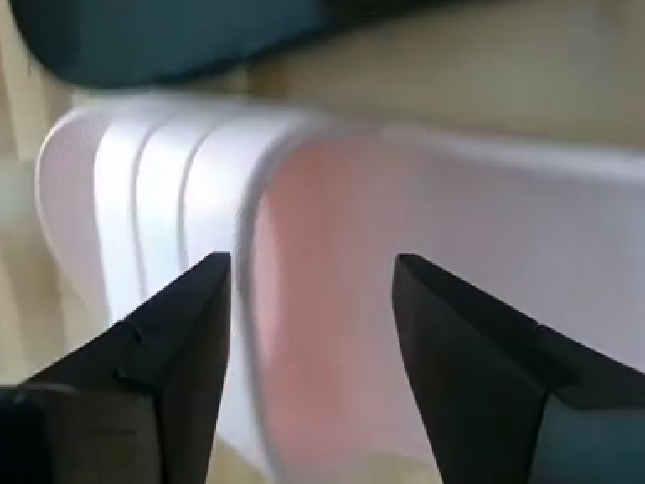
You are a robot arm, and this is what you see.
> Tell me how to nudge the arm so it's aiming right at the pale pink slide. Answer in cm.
right 7.1 / up 0.2
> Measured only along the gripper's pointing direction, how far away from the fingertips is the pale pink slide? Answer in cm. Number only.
1.2
